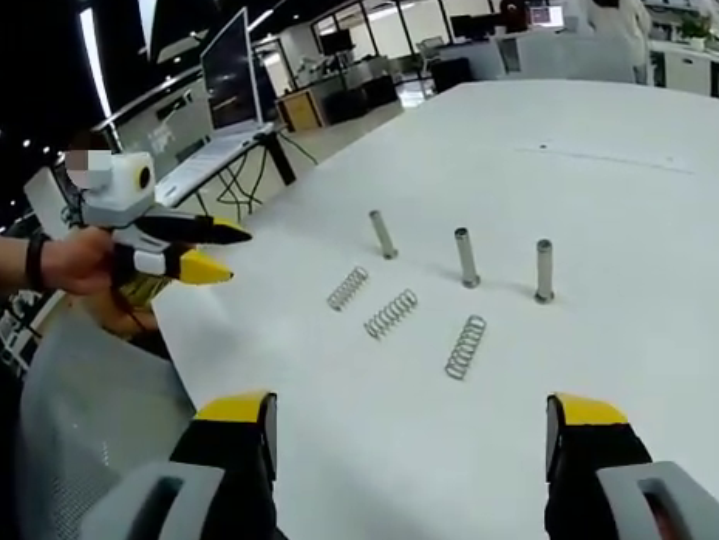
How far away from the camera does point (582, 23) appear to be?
6.021 ft

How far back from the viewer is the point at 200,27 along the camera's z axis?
3806mm

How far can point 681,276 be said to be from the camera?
0.184 meters

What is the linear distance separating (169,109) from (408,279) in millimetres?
6290

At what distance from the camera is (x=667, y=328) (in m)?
0.164

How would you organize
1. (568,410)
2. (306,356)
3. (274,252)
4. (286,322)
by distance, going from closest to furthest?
(568,410) → (306,356) → (286,322) → (274,252)

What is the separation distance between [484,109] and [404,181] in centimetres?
39.8

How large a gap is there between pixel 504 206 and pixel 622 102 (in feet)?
1.826

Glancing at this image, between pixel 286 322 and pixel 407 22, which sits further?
pixel 407 22

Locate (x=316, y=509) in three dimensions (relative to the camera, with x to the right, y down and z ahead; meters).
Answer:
(-0.036, 0.163, 0.180)

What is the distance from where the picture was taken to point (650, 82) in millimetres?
1367

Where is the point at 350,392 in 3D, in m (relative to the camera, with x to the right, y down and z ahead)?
(-0.009, 0.097, 0.249)

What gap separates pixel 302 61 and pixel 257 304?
561.7cm

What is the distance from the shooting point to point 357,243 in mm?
410

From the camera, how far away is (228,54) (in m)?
0.527

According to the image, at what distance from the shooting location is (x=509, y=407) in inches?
7.41

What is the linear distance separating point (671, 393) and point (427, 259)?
264 millimetres

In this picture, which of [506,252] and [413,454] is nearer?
[413,454]

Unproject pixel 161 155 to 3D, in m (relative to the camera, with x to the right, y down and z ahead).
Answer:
(-3.590, -1.939, 4.804)

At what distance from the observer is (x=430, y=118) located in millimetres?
764

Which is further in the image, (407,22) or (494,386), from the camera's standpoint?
(407,22)

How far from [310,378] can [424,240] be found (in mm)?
196

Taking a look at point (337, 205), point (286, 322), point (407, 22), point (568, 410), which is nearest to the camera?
point (568, 410)
